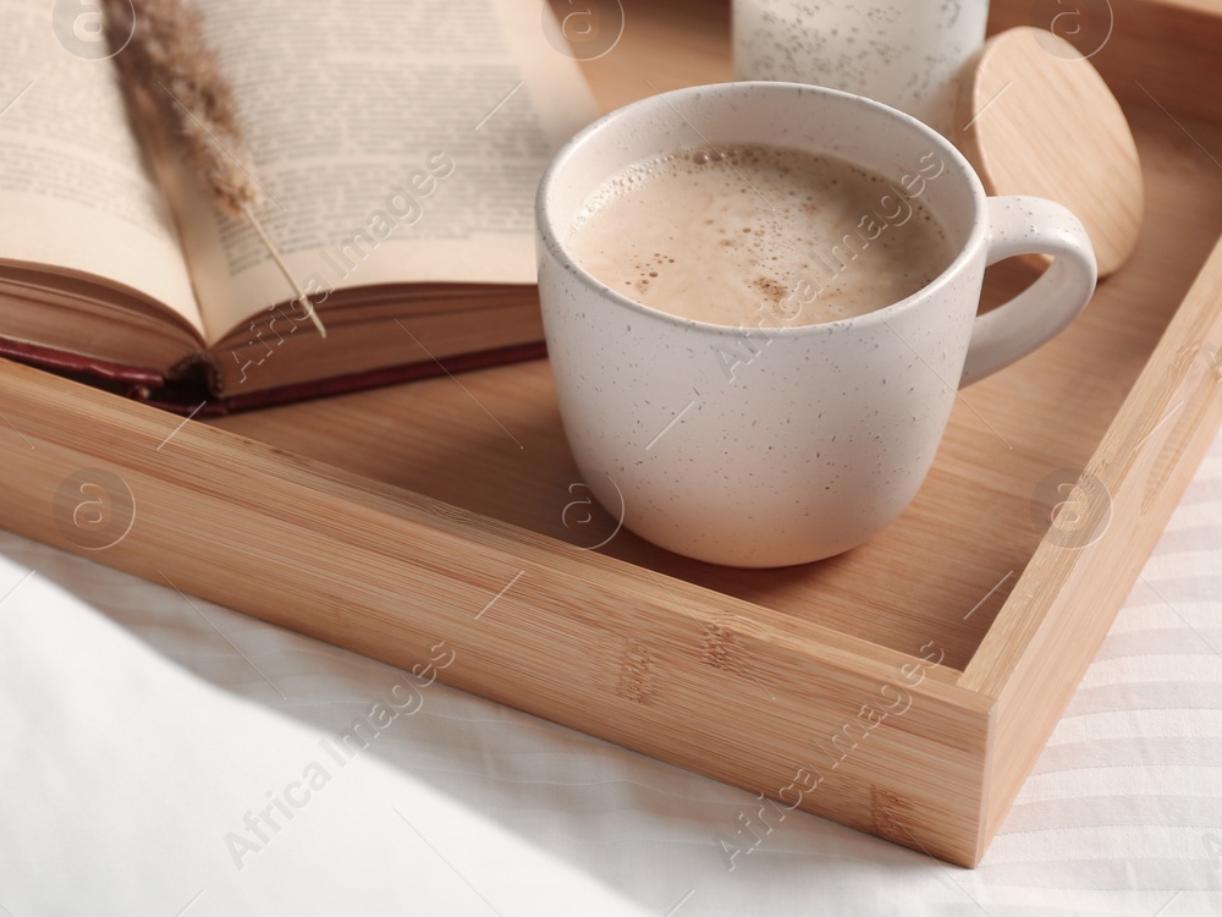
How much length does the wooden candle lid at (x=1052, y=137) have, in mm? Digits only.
68

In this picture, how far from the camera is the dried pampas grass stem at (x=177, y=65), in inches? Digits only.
30.3

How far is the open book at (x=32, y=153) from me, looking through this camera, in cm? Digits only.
73.3

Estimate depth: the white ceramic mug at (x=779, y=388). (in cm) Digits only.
61.5

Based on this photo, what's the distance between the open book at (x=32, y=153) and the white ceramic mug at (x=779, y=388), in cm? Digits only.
22.5

